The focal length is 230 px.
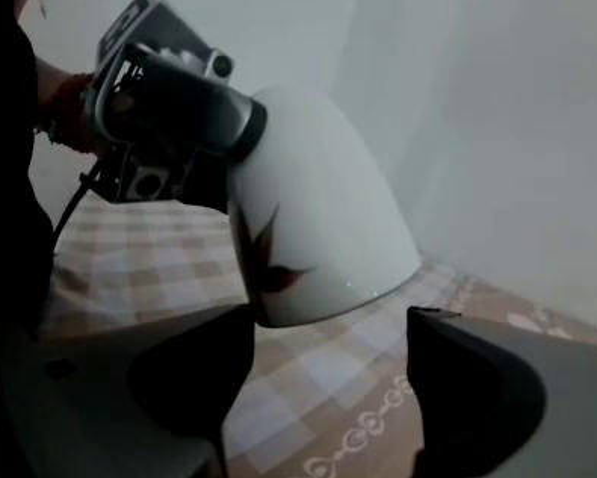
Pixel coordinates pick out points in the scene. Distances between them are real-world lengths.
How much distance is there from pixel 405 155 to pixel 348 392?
0.539 meters

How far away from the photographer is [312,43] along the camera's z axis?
0.561 m

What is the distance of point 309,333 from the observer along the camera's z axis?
8.80 inches

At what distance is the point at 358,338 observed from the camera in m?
0.226

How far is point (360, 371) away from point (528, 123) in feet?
1.773

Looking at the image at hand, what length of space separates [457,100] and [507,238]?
0.337 m

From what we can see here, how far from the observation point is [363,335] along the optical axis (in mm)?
231

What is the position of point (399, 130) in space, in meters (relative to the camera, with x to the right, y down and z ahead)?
(0.267, -0.283, 0.517)

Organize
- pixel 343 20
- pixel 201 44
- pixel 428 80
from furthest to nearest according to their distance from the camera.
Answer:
pixel 343 20 → pixel 428 80 → pixel 201 44

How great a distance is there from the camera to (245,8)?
1.386 ft

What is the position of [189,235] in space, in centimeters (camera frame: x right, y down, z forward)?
(-17.4, -0.2, 35.4)

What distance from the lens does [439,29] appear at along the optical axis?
1.209 ft

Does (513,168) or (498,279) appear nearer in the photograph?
(513,168)

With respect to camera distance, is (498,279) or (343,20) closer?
(498,279)

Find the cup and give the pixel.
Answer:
[313,215]

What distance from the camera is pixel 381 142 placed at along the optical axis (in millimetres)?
563

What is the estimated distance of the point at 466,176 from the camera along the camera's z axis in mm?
407

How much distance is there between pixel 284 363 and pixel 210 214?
0.351 meters
